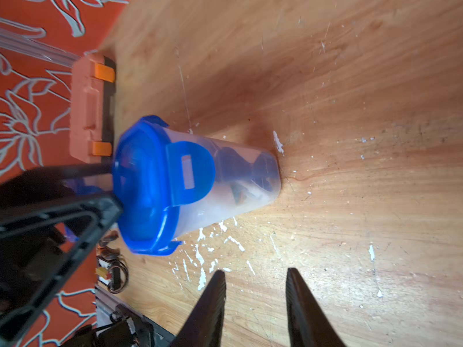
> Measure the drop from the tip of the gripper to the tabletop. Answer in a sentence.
The tool tip's height over the tabletop is 126 mm.
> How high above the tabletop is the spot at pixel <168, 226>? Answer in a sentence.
Measured up from the tabletop, the spot at pixel <168, 226> is at 142 mm.
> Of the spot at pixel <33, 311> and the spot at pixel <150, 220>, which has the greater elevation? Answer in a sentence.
The one that's higher is the spot at pixel <33, 311>.
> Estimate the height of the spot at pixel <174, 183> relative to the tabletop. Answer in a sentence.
Relative to the tabletop, the height of the spot at pixel <174, 183> is 141 mm.
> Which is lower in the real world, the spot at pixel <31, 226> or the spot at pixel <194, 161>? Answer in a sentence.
The one that's lower is the spot at pixel <194, 161>.
